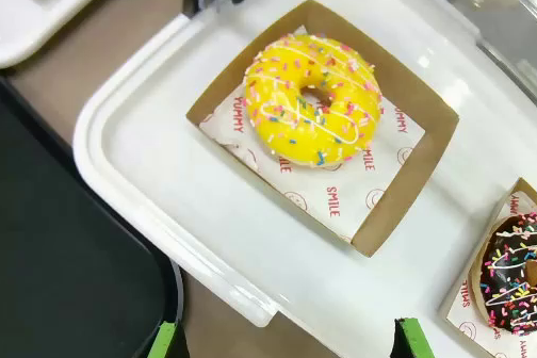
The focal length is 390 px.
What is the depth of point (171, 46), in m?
0.234
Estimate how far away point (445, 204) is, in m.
0.282
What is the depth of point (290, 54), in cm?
23.1
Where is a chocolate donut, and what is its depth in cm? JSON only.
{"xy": [521, 283], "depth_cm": 24.3}
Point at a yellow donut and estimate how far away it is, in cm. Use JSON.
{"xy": [312, 135], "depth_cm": 22.8}
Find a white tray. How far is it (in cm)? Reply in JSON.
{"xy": [206, 210], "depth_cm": 23.6}
